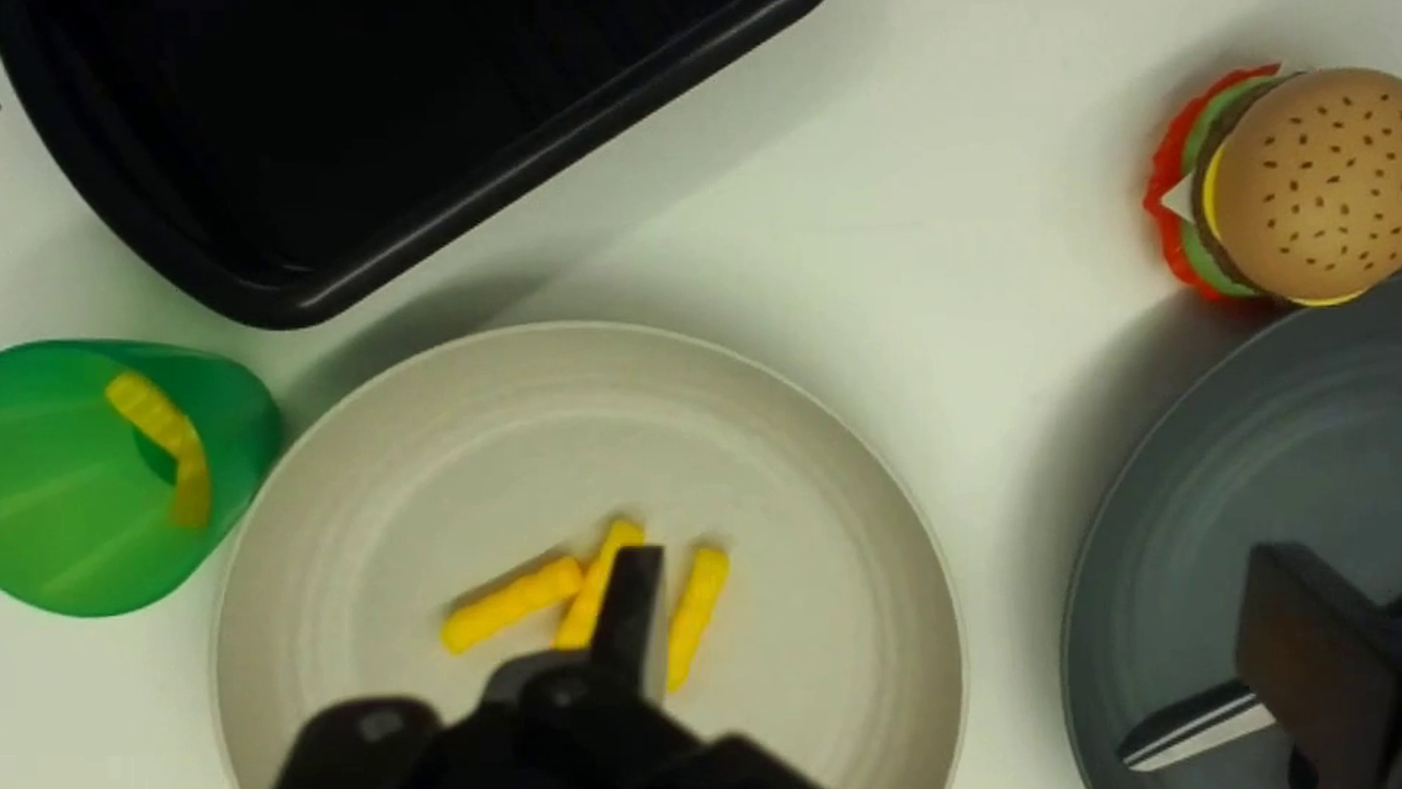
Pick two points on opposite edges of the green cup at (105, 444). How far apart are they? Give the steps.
Real size ≈ 7.9 cm
Endpoints: (105, 339), (105, 616)
Size in pixels = 616 - 339 = 277 px
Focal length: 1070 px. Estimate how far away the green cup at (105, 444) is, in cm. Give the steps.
Depth = focal length * real size / size in pixels = 1070 * 7.9 / 277 = 30.5 cm
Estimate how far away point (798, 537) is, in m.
0.374
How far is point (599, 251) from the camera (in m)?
0.359
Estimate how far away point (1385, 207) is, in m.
0.299
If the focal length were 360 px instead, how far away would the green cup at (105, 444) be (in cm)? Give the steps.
Depth = focal length * real size / size in pixels = 360 * 7.9 / 277 = 10.3 cm
